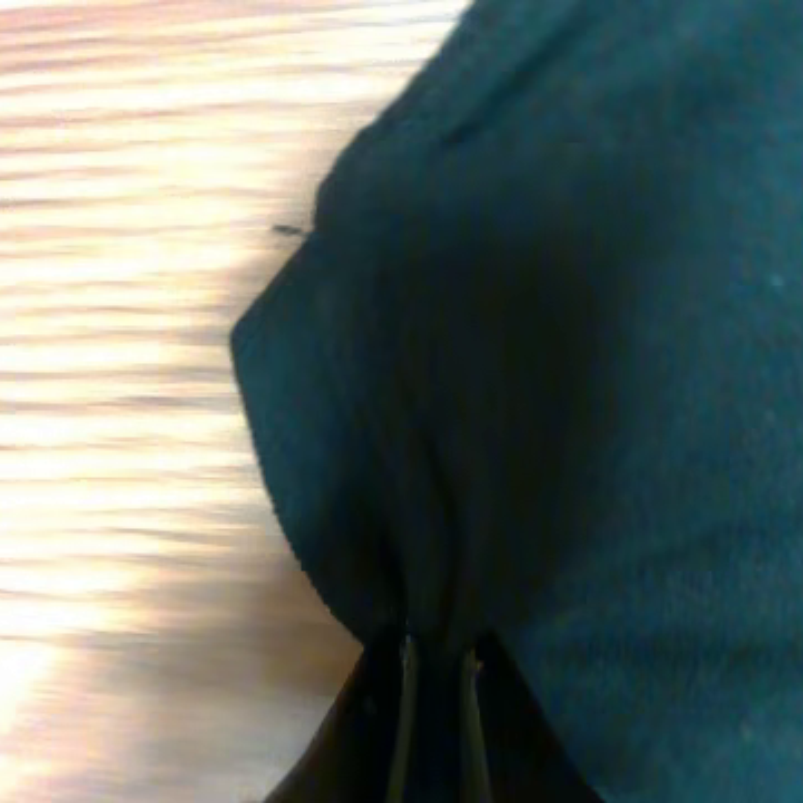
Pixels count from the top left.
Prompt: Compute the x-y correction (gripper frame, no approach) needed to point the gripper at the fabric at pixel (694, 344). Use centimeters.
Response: right 3.3 / up 3.8

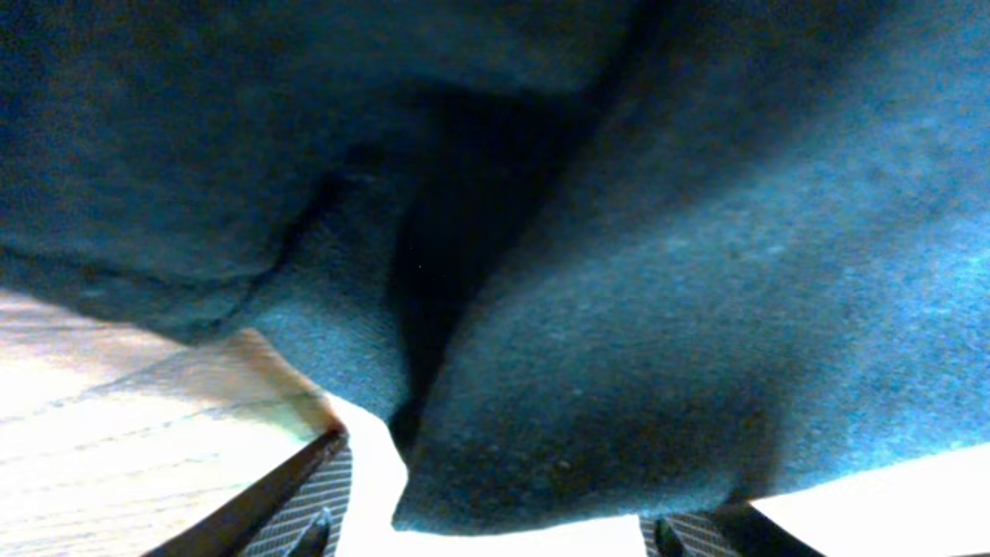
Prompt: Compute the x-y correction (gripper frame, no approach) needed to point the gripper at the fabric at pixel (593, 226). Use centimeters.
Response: right 1.2 / up 5.2

